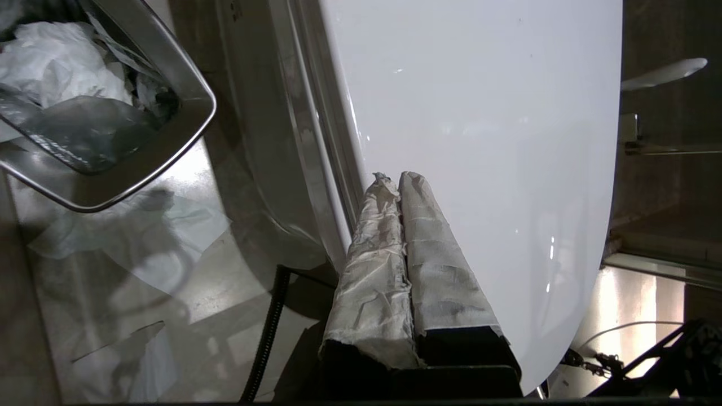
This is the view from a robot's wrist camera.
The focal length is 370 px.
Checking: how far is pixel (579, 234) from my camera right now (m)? 0.430m
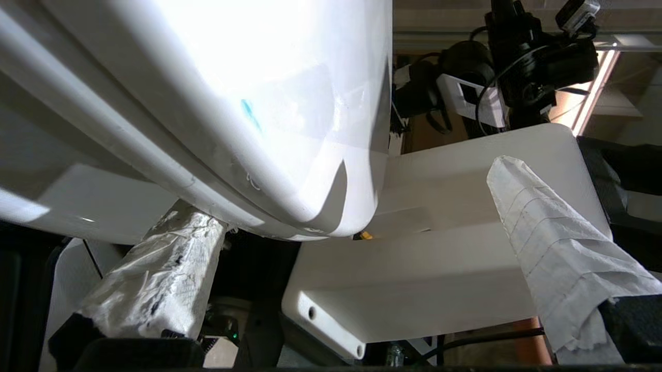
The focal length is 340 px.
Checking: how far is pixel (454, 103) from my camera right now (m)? 0.534m
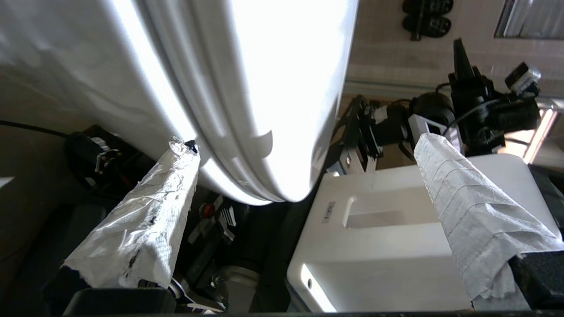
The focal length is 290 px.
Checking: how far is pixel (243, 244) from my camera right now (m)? 0.437m
